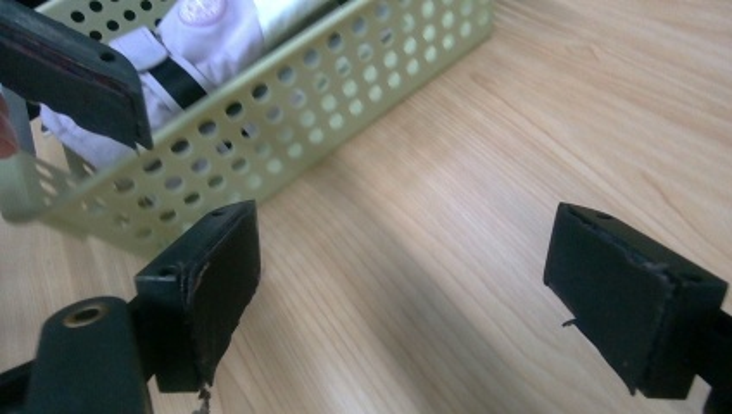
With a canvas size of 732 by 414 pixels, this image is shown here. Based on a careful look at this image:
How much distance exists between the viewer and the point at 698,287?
0.192 ft

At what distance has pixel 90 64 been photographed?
8.4 cm

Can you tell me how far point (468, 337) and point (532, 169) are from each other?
0.097 m

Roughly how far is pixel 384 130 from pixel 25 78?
179mm

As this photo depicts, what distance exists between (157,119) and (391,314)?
16.0 centimetres

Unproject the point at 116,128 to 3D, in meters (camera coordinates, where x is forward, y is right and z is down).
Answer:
(0.097, -0.065, -0.020)

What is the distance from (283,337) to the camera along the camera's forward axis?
0.188 m

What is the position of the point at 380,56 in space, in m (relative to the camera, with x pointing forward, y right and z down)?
(0.209, 0.009, -0.084)

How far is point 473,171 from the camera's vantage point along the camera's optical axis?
21.2cm

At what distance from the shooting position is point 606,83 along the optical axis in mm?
221

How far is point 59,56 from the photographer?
0.083 m

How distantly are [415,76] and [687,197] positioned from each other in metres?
0.157

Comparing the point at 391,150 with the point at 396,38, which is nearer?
the point at 396,38

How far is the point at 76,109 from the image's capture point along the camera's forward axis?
0.095 meters

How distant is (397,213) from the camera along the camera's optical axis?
0.209m

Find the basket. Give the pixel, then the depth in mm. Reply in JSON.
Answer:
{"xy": [285, 121], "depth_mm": 200}

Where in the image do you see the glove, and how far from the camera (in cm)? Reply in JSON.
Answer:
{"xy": [208, 26], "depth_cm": 22.1}

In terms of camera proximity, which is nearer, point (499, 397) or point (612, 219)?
point (612, 219)
